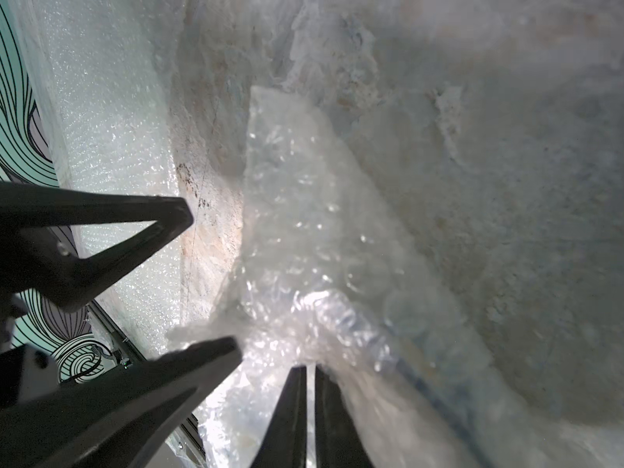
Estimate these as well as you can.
the spot at pixel (329, 36) distance to camera:
4.2 inches.
deeper of the spot at pixel (351, 100) and the spot at pixel (232, 228):
The spot at pixel (232, 228).
farther target (the spot at pixel (614, 434), the spot at pixel (112, 27)):
The spot at pixel (112, 27).
the spot at pixel (567, 359) vs the spot at pixel (290, 66) farther:
The spot at pixel (290, 66).
the spot at pixel (232, 228)–the spot at pixel (112, 27) distance:
7.6 inches.
